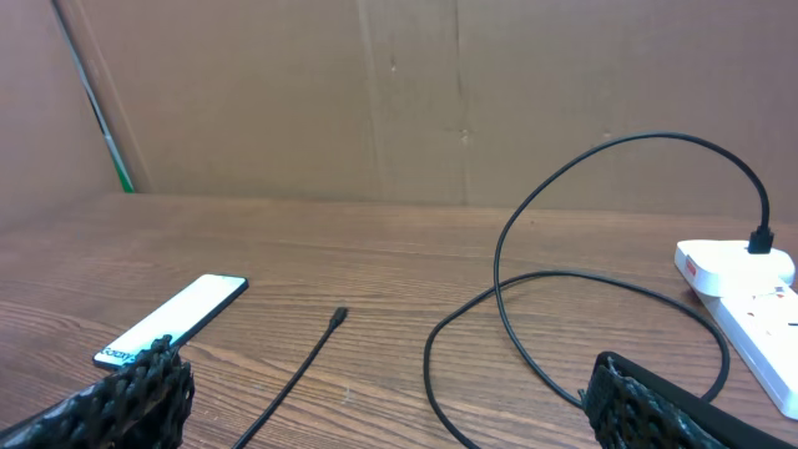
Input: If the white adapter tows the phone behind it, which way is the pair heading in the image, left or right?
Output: right
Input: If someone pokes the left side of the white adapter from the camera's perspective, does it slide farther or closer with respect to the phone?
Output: farther
